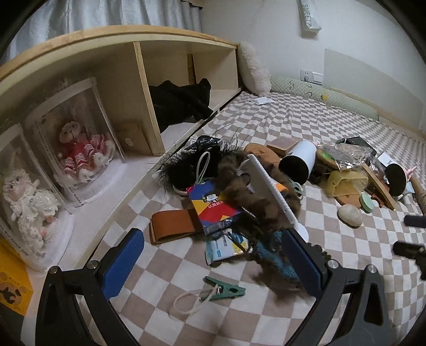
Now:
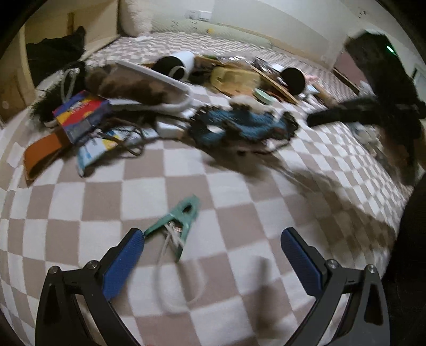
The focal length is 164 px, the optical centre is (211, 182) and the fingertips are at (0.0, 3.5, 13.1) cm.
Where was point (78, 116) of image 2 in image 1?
[216, 215]
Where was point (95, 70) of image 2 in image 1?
[228, 160]
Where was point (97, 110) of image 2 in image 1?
[232, 216]
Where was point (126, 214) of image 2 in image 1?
[234, 305]
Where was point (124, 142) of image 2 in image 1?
[247, 251]
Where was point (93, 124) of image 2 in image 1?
[227, 225]
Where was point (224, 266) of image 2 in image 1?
out of view
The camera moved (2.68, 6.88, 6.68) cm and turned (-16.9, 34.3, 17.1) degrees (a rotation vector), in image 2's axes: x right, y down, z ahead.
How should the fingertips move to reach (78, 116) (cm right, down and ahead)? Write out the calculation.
Match in image 1: (216, 215)
Lens distortion: too large to triangulate
Depth by eye ≈ 12.0 cm
Right of the camera ≈ -14.1 cm
Down from the camera ≈ -7.1 cm
From the fingertips = (right, down, depth) − fingertips = (-14.1, -7.1, 12.0) − (0.0, 3.5, 13.1) = (-14.1, -10.6, -1.1) cm
Would closing now pinch that exact spot? no
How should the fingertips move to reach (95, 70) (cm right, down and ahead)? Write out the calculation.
Match in image 1: (228, 160)
Lens distortion: too large to triangulate
Depth by eye ≈ 13.7 cm
Right of the camera ≈ -15.5 cm
Down from the camera ≈ -15.0 cm
From the fingertips = (right, down, depth) − fingertips = (-15.5, -15.0, 13.7) − (0.0, 3.5, 13.1) = (-15.5, -18.5, 0.6) cm
Would closing now pinch that exact spot? no
